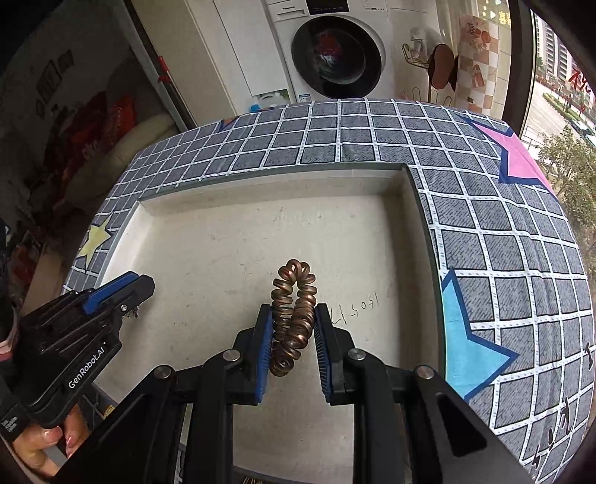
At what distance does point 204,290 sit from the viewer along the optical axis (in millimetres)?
174

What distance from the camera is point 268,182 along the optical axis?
0.629 ft

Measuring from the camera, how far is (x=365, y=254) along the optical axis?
6.19 inches

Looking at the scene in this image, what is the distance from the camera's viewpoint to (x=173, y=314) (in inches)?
6.68

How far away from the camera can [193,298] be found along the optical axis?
17.3 cm

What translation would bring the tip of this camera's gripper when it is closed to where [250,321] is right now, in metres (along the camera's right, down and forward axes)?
(-0.029, 0.010, 0.022)

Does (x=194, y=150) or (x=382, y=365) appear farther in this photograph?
(x=194, y=150)

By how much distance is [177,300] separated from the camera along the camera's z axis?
0.176 m

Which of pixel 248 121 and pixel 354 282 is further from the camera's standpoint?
pixel 248 121

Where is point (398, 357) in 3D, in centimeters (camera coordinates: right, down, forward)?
(6.4, 6.2, 11.6)

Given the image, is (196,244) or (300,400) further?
(196,244)

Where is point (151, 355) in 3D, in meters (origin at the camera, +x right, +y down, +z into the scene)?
(-0.119, 0.086, 0.154)

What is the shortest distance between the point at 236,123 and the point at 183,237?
23.6 centimetres

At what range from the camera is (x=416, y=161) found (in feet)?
0.649

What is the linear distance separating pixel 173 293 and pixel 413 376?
0.618 feet

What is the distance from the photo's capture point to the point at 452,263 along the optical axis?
0.454 ft

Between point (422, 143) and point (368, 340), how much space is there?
224 mm

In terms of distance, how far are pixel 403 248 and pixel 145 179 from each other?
1.334 ft

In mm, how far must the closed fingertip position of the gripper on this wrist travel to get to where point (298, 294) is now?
18

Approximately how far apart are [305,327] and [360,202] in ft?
0.400

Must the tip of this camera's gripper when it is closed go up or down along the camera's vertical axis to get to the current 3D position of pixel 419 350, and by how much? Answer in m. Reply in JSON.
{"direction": "down", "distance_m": 0.020}

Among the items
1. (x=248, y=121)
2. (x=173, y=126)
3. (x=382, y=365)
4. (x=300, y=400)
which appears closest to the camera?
(x=382, y=365)

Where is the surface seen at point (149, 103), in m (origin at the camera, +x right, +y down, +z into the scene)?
(-0.882, -0.940, 0.988)

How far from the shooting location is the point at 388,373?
2.57 inches

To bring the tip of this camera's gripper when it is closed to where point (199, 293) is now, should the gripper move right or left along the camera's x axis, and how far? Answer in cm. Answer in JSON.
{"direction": "left", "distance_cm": 7.6}

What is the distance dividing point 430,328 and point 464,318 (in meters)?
0.043

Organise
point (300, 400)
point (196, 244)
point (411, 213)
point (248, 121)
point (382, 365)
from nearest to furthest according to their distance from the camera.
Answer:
1. point (382, 365)
2. point (300, 400)
3. point (411, 213)
4. point (196, 244)
5. point (248, 121)
